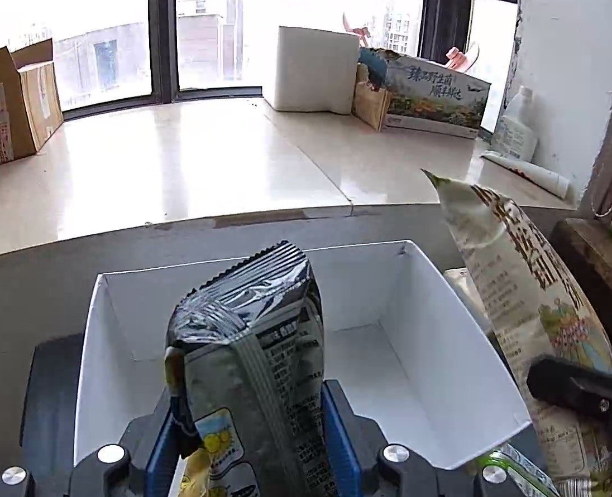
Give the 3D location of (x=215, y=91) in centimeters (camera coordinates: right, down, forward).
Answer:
(-20.0, -38.0, 73.8)

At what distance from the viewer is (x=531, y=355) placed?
116mm

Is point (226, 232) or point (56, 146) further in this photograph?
point (56, 146)

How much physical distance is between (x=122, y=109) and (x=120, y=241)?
0.544 metres

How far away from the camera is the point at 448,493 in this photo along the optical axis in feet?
0.201

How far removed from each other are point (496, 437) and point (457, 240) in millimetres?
175

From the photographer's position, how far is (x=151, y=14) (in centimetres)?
56.7

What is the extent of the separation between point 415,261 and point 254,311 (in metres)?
0.253

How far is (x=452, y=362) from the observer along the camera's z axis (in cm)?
26.9

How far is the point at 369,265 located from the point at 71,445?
1.092 ft

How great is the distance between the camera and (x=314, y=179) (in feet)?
1.285

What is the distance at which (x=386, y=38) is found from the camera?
80.9 cm

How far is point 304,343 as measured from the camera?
0.100 metres

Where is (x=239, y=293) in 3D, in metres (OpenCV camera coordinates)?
(-0.022, 0.015, 0.110)

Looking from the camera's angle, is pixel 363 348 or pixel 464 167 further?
pixel 464 167

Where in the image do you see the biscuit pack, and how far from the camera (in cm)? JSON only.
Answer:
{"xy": [535, 326], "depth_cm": 11.7}

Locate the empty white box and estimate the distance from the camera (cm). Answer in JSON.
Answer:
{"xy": [444, 375], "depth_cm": 27.8}

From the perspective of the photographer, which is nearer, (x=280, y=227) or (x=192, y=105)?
(x=280, y=227)

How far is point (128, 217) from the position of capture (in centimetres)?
29.2
